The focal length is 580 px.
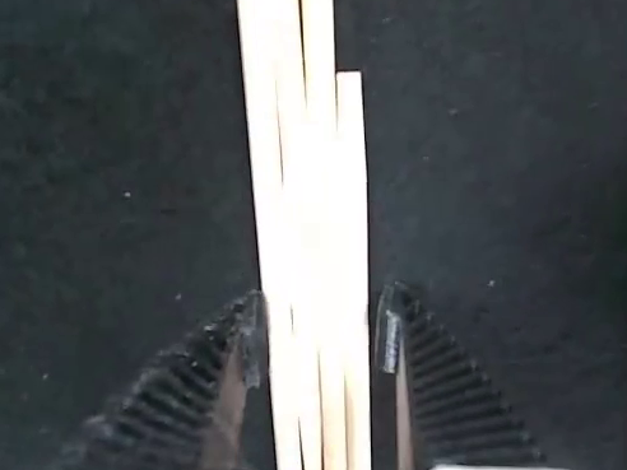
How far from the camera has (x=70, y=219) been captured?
0.391ft

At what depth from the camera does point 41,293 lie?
0.12 metres

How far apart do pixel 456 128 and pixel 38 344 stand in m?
0.10

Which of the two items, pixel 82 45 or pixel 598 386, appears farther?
pixel 598 386

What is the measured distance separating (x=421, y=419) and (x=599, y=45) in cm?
8.2

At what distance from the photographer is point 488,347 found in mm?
135

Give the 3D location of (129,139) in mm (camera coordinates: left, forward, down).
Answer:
(37, 115, -19)

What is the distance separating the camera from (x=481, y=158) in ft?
0.40

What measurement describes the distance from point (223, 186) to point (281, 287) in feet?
0.08

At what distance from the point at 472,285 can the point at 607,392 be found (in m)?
0.05

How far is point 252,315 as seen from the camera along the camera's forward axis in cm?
11.6

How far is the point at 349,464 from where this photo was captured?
0.456 feet

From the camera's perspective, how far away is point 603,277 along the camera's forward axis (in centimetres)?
13.1

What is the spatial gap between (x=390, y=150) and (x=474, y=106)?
1.9 centimetres

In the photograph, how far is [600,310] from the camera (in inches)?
5.24

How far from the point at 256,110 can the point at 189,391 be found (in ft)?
0.18

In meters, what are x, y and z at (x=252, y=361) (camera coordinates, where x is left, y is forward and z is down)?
(0.012, 0.117, 0.025)

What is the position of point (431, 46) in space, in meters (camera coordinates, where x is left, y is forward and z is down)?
(-0.023, 0.114, -0.037)

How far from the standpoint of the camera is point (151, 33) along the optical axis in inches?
4.33
